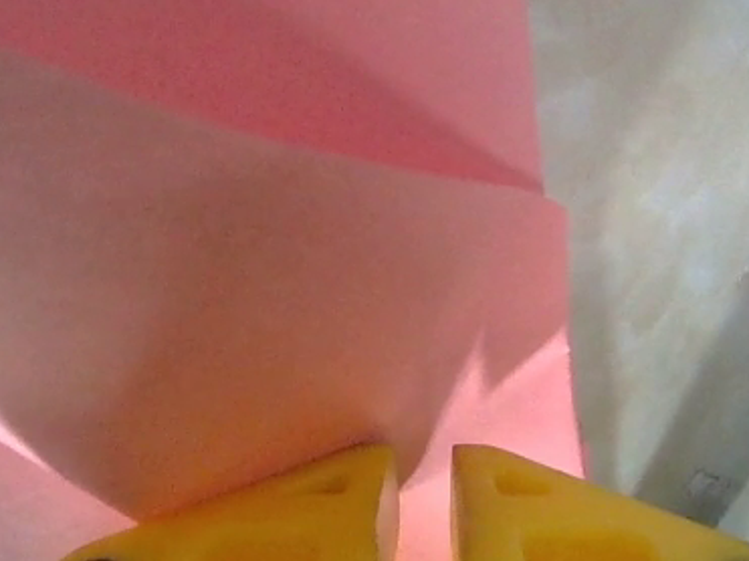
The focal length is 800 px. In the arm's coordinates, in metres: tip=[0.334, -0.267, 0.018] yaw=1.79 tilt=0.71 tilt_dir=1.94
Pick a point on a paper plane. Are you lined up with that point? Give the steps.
Paper plane: at (186, 105)
Going straight down, the gripper lands at: (410, 473)
Error right in the picture ~ -0.023 m
Error up in the picture ~ 0.048 m
Picture right, in the arm's axes = (cos(yaw), sin(yaw)) = (cos(1.79), sin(1.79)) = (-0.217, 0.976)
Picture up, in the arm's axes = (-sin(yaw), cos(yaw)) = (-0.976, -0.217)
Move = error right * picture right + error up * picture up = -0.023 * (-0.217, 0.976) + 0.048 * (-0.976, -0.217) = (-0.042, -0.033) m
New position = tip + move = (0.334, -0.267) + (-0.042, -0.033) = (0.292, -0.300) m
Length of the move = sqrt((-0.042)**2 + (-0.033)**2) = 0.053 m
Lined up (within 0.02 m)? 0.053 >= 0.02, so no
